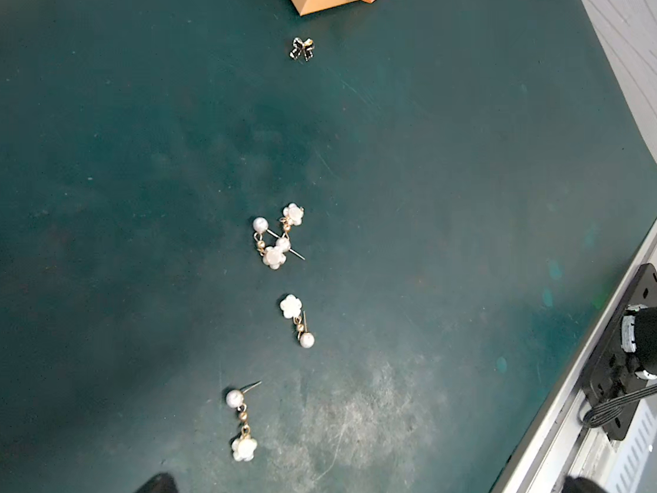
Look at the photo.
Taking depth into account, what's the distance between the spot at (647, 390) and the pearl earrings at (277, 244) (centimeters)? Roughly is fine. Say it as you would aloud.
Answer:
Thirty-four centimetres.
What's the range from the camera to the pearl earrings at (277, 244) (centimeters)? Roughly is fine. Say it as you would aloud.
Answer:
Twenty-three centimetres.
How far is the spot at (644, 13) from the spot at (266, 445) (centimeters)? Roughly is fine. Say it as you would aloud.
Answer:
Sixty-four centimetres.
